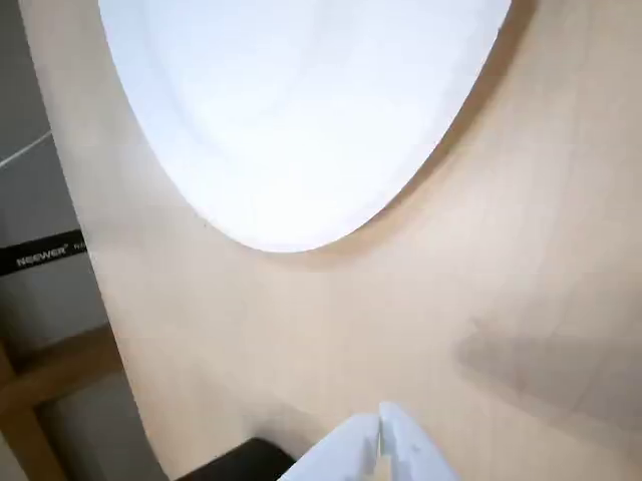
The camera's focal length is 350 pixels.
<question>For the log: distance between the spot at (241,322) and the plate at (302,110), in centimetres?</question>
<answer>11.5</answer>
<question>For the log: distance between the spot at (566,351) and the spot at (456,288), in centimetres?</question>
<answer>3.0</answer>
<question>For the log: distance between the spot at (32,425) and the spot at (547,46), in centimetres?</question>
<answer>75.7</answer>
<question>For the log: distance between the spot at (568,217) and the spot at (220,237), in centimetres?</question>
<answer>13.7</answer>
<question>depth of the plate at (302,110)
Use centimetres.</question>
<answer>11.4</answer>
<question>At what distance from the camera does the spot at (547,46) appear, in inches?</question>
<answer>2.9</answer>
